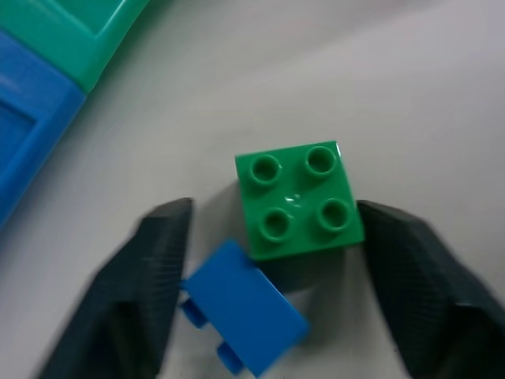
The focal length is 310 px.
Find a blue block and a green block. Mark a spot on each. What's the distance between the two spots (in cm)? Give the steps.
Blue block: at (244, 307), depth ~ 8.6 cm
Green block: at (298, 200), depth ~ 9.0 cm
Gap across the image ~ 3.4 cm
Depth gap = 9.0 - 8.6 = 0.4 cm
Straight-line distance = sqrt(gap across the image**2 + depth gap**2) = sqrt(3.4**2 + 0.4**2) = 3.4 cm
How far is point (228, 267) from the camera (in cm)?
8.9
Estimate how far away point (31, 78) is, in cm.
9.2
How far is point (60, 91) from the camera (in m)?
0.096
